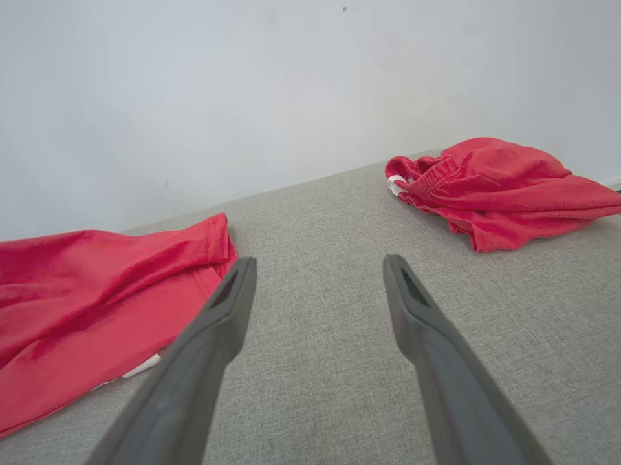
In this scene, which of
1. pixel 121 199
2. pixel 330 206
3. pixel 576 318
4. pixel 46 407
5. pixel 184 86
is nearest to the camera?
pixel 576 318

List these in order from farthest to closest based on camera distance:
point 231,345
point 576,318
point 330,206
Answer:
point 330,206, point 576,318, point 231,345

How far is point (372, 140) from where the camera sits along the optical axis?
629 mm

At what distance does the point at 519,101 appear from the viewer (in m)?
0.626

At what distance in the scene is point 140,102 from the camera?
1.824 feet

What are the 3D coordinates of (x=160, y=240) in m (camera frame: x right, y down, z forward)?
(-0.139, 0.008, 0.302)

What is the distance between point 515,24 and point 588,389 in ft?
2.185

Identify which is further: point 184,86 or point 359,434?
point 184,86

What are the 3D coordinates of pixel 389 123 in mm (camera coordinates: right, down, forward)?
(152, -210, 618)

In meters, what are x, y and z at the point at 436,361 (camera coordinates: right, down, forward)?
(0.030, 0.030, 0.070)

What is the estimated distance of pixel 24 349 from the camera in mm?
236

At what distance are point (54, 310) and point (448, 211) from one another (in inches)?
13.21

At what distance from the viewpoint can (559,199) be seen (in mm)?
237

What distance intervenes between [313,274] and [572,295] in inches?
7.21

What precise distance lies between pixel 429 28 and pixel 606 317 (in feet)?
1.836

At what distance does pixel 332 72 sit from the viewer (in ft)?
1.871

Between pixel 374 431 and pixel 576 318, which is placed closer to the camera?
pixel 374 431

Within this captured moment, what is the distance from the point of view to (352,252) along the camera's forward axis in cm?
27.5

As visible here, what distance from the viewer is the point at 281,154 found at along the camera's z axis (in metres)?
0.620

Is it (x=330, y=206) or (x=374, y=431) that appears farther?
(x=330, y=206)

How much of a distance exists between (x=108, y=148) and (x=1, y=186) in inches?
8.22

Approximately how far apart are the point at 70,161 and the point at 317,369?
0.614 m

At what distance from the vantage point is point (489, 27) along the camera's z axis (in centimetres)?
56.5
